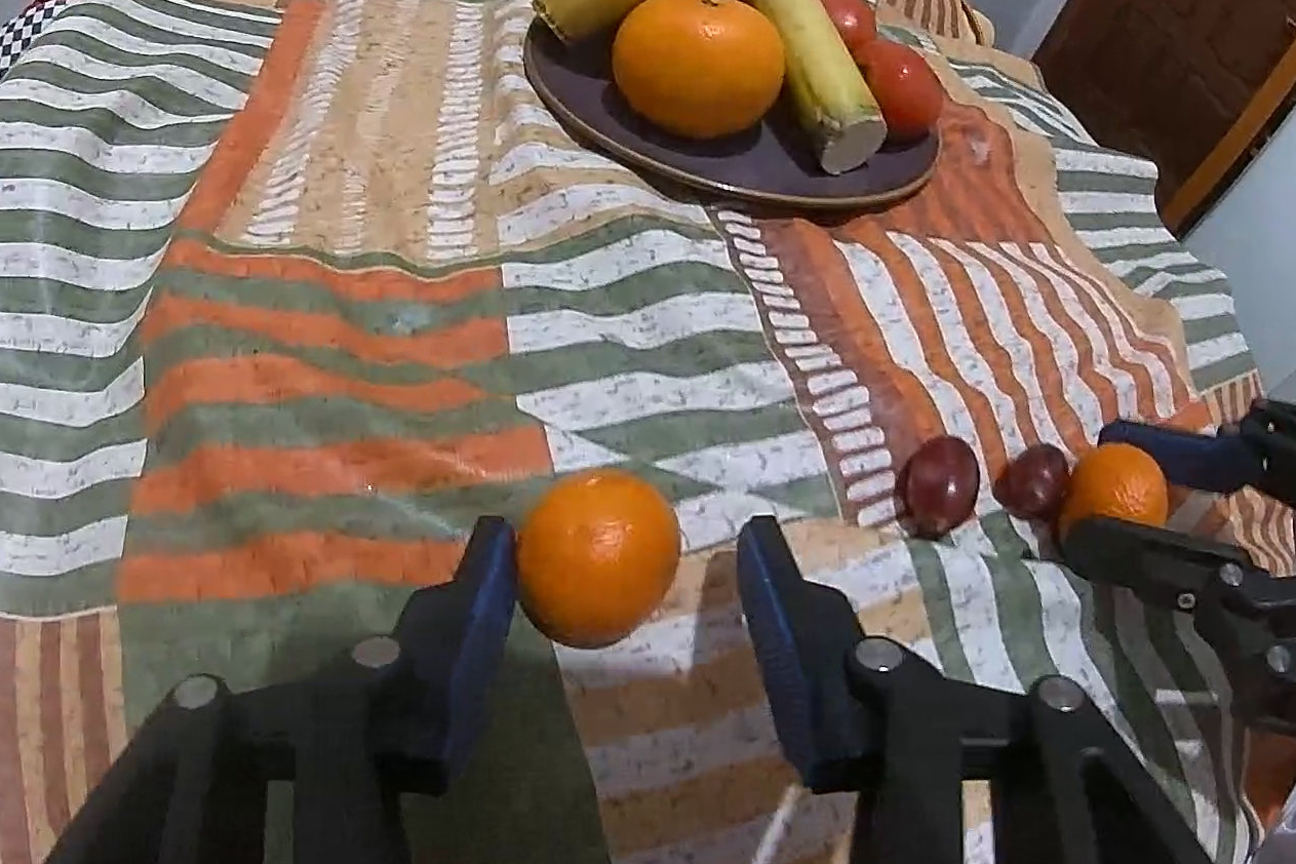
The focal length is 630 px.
What's the depth to the striped patchwork cloth at [261, 287]?
Approximately 6.2 in

What's the actual width across the orange at [597, 552]?
Approximately 1.4 in

How far does the dark round plate at [769, 163] lie from the point of view of this shot?
Approximately 9.6 in

